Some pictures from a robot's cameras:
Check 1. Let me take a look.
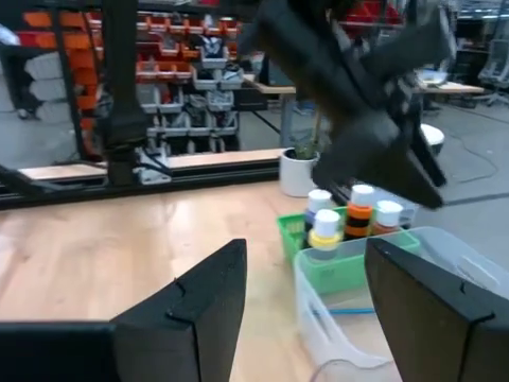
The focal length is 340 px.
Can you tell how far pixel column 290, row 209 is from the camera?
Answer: Estimated at 0.59 metres.
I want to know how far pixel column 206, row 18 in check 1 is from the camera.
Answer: Roughly 1.99 metres.
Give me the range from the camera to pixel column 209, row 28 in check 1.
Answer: The camera is 2.01 metres from pixel column 209, row 28 in check 1.
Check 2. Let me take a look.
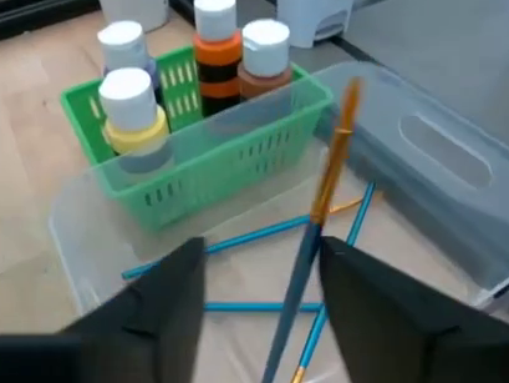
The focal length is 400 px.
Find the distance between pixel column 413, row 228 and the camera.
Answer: Estimated at 0.25 metres.
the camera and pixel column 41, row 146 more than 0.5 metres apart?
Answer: Nope
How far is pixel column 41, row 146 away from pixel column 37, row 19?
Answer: Around 0.21 metres, point to point.
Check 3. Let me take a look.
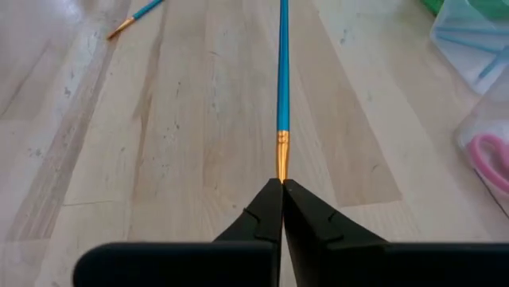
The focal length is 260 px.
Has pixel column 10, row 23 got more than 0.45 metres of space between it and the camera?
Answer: Nope
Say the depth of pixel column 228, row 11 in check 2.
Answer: Approximately 0.24 metres.
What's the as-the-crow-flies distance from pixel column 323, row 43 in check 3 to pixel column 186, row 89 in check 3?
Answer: Looks like 0.16 metres.
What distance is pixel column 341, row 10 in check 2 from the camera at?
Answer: Its depth is about 1.87 metres.
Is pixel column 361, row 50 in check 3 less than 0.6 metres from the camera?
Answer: Yep
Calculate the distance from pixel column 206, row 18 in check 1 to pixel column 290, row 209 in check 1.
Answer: Roughly 1.77 metres.
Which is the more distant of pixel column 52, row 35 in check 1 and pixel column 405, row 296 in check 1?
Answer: Pixel column 52, row 35 in check 1, it's more distant.
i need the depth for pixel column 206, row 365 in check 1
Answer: Pixel column 206, row 365 in check 1 sits about 0.06 metres away.
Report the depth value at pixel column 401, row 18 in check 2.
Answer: Looks like 2.14 metres.
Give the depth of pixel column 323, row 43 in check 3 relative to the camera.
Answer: Around 0.28 metres.
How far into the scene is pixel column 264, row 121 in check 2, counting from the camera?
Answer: Looks like 0.23 metres.
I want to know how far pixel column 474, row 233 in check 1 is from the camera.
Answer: I'd say 2.11 metres.
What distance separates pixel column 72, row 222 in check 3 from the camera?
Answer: Close to 0.16 metres.
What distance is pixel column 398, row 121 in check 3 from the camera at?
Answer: Maybe 0.22 metres.
